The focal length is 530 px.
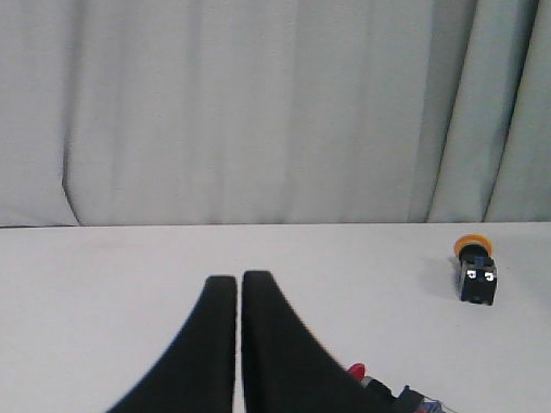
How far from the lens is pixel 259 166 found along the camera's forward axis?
0.655 m

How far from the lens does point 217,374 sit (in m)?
0.077

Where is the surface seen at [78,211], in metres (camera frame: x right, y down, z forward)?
(-0.246, 0.007, 0.656)

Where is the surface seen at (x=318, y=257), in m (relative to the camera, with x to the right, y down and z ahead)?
(0.049, 0.058, 0.620)

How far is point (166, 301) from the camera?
524mm

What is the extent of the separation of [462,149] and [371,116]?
126mm

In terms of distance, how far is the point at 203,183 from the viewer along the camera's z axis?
2.158 feet

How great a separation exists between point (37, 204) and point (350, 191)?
389 mm

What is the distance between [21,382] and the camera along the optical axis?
41.8 centimetres

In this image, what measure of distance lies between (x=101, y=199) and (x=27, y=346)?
233mm

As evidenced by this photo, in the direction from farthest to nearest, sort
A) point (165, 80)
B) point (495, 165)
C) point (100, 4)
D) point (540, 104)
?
point (495, 165)
point (540, 104)
point (165, 80)
point (100, 4)

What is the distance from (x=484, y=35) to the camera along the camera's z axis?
0.601 meters

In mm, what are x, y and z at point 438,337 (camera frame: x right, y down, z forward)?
(145, 117, 496)

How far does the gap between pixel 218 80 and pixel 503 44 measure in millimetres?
332

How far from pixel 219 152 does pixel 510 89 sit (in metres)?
0.360

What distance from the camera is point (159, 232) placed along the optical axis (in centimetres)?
66.1

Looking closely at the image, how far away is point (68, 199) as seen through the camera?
64.8cm

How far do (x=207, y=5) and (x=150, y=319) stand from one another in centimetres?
33.0

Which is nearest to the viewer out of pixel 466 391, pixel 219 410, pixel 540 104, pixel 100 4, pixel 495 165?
pixel 219 410

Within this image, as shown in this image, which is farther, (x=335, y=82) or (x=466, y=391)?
(x=335, y=82)

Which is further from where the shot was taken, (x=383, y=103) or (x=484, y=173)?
(x=484, y=173)

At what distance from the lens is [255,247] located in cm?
63.5
